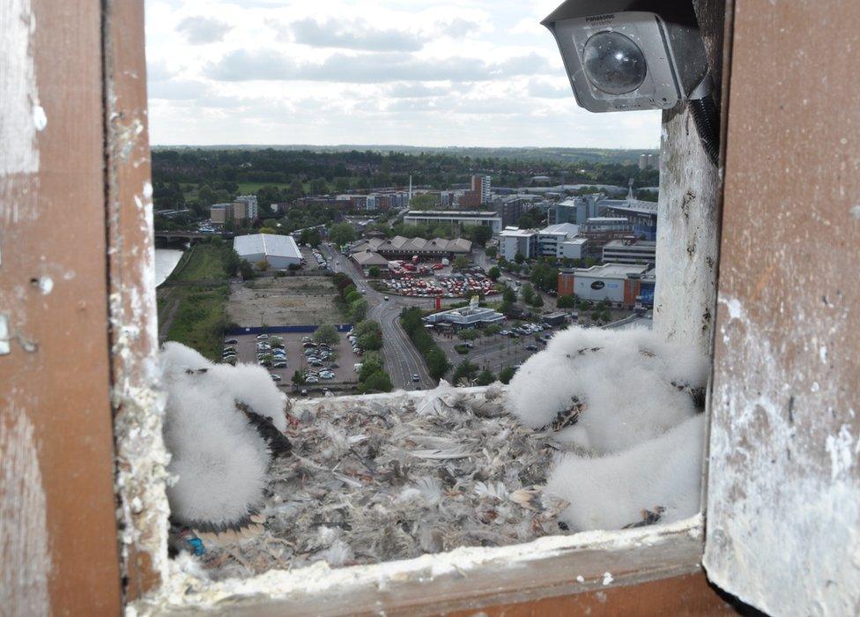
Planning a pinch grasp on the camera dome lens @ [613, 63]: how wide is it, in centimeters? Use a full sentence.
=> The camera dome lens @ [613, 63] is approximately 7.9 centimeters in width.
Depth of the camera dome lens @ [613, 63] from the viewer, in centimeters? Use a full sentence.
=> Measured from the camera, the camera dome lens @ [613, 63] is 142.1 centimeters away.
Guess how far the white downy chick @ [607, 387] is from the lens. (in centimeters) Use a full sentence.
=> From the lens, the white downy chick @ [607, 387] is about 148.5 centimeters away.
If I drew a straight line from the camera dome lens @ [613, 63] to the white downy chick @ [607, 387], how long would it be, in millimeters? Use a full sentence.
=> The segment joining the camera dome lens @ [613, 63] and the white downy chick @ [607, 387] has a length of 387 millimeters.
